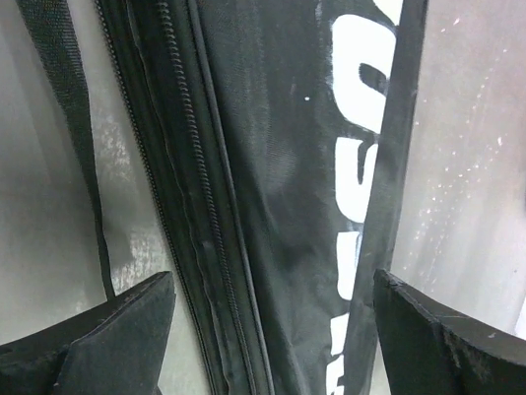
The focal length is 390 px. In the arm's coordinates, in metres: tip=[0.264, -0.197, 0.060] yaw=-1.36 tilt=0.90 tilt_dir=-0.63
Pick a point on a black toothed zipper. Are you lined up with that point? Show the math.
Black toothed zipper: at (149, 41)
Going straight down, the gripper lands at: (222, 258)
Gap right in the picture ≈ -0.023 m
Gap up in the picture ≈ 0.087 m
Picture right, in the arm's axes = (cos(yaw), sin(yaw)) = (cos(-1.36), sin(-1.36)) = (0.209, -0.978)
Picture up, in the arm's axes = (-sin(yaw), cos(yaw)) = (0.978, 0.209)
Move = gap right × picture right + gap up × picture up = -0.023 × (0.209, -0.978) + 0.087 × (0.978, 0.209) = (0.080, 0.041) m
Target = tip + move = (0.264, -0.197) + (0.080, 0.041) = (0.344, -0.156) m
Length of the move = √(0.080² + 0.041²) = 0.090 m
Lined up (within 0.02 m)? 0.090 ≥ 0.02, so no
